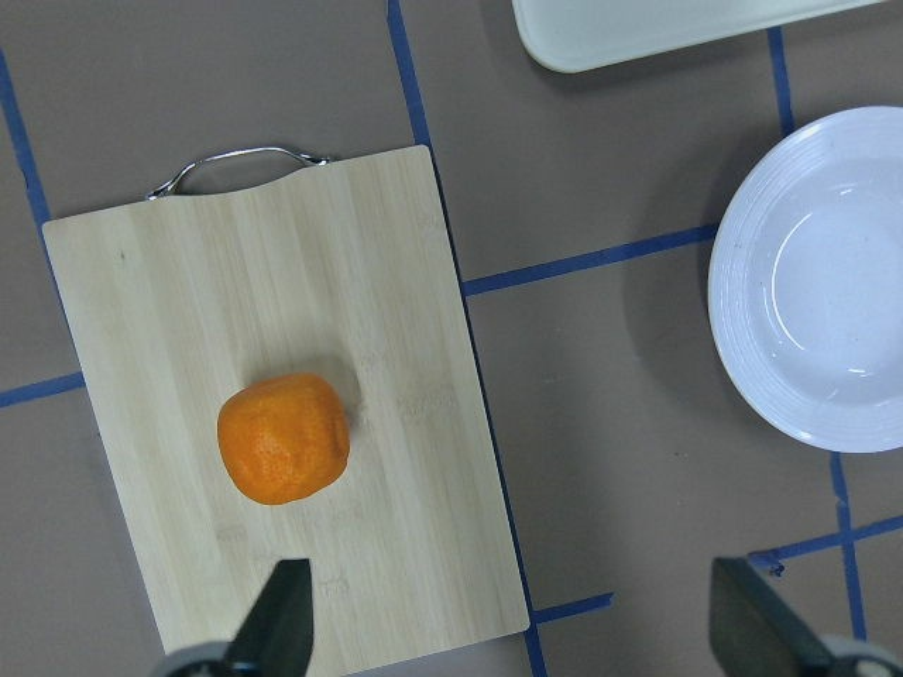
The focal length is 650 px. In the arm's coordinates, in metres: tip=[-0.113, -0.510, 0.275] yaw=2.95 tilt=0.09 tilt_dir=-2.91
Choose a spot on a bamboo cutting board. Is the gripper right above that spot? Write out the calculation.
Bamboo cutting board: at (318, 271)
Where the gripper would land: (445, 396)
Offset right in the picture ~ -0.079 m
Offset up in the picture ~ 0.083 m
Picture right, in the arm's axes = (cos(yaw), sin(yaw)) = (cos(2.95), sin(2.95)) = (-0.982, 0.190)
Picture up, in the arm's axes = (-sin(yaw), cos(yaw)) = (-0.190, -0.982)
Move = offset right * picture right + offset up * picture up = -0.079 * (-0.982, 0.190) + 0.083 * (-0.190, -0.982) = (0.062, -0.097) m
Goal = tip + move = (-0.113, -0.510) + (0.062, -0.097) = (-0.051, -0.607) m
Distance to move = sqrt(0.062**2 + (-0.097)**2) = 0.115 m
Lined up (within 0.02 m)? 0.115 >= 0.02, so no
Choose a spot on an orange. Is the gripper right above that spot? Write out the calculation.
Orange: at (284, 426)
Where the gripper would land: (445, 396)
Offset right in the picture ~ -0.091 m
Offset up in the picture ~ -0.002 m
Picture right, in the arm's axes = (cos(yaw), sin(yaw)) = (cos(2.95), sin(2.95)) = (-0.982, 0.190)
Picture up, in the arm's axes = (-sin(yaw), cos(yaw)) = (-0.190, -0.982)
Move = offset right * picture right + offset up * picture up = -0.091 * (-0.982, 0.190) + (-0.002) * (-0.190, -0.982) = (0.090, -0.015) m
Goal = tip + move = (-0.113, -0.510) + (0.090, -0.015) = (-0.023, -0.525) m
Distance to move = sqrt(0.090**2 + (-0.015)**2) = 0.091 m
Lined up (within 0.02 m)? 0.091 >= 0.02, so no
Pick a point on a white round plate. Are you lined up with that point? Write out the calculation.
White round plate: at (807, 254)
Where the gripper would land: (445, 396)
Offset right in the picture ~ 0.245 m
Offset up in the picture ~ 0.089 m
Picture right, in the arm's axes = (cos(yaw), sin(yaw)) = (cos(2.95), sin(2.95)) = (-0.982, 0.190)
Picture up, in the arm's axes = (-sin(yaw), cos(yaw)) = (-0.190, -0.982)
Move = offset right * picture right + offset up * picture up = 0.245 * (-0.982, 0.190) + 0.089 * (-0.190, -0.982) = (-0.258, -0.041) m
Goal = tip + move = (-0.113, -0.510) + (-0.258, -0.041) = (-0.371, -0.551) m
Distance to move = sqrt((-0.258)**2 + (-0.041)**2) = 0.261 m
Lined up (within 0.02 m)? 0.261 >= 0.02, so no
